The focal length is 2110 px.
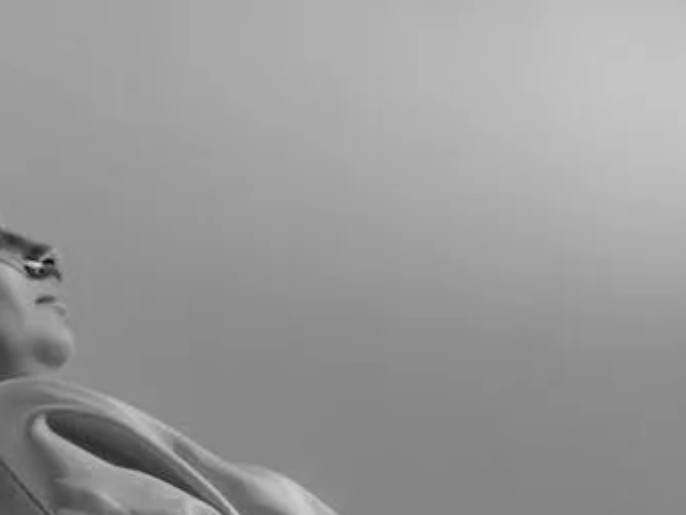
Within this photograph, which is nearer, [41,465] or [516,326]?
[41,465]

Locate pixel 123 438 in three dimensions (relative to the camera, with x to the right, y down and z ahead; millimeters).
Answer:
(-135, 111, 1284)

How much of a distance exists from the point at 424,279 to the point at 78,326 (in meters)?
0.41

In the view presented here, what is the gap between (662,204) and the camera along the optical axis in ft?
8.42

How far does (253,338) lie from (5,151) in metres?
0.35

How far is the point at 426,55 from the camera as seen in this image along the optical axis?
8.31 feet

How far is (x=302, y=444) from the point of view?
7.81 feet

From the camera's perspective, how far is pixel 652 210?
8.39ft

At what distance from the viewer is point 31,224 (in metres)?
2.35

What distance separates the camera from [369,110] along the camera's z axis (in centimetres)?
250

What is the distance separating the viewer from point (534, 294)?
2.50 metres

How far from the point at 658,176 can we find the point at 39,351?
1.13m

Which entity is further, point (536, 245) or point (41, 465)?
point (536, 245)

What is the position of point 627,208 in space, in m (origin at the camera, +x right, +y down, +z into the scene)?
(0.34, -0.06, 2.55)

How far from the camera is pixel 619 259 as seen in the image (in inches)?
99.8

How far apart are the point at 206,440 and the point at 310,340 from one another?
170 millimetres

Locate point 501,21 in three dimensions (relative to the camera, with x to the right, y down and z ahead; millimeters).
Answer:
(191, -284, 2568)

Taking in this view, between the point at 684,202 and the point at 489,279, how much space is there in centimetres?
27

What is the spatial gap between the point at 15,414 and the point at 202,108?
4.00 feet

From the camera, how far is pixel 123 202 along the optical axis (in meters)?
2.39

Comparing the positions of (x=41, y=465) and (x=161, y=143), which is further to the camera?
(x=161, y=143)
